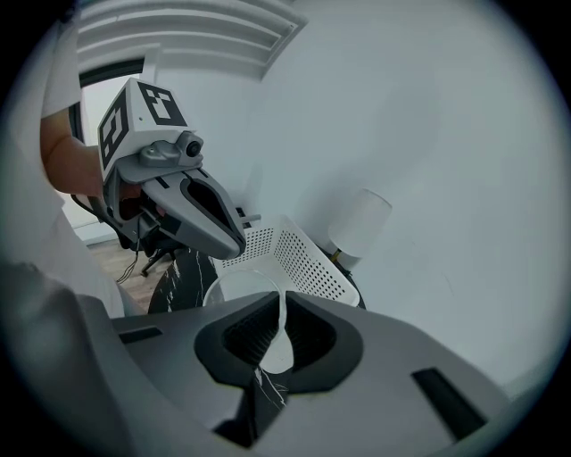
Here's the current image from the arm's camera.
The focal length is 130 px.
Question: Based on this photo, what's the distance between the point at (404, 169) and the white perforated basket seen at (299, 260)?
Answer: 47.1 centimetres

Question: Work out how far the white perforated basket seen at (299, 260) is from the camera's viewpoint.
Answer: 42.5 centimetres

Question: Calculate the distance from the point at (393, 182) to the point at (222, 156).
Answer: 143.0 centimetres

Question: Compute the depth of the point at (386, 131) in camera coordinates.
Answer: 35.2 centimetres

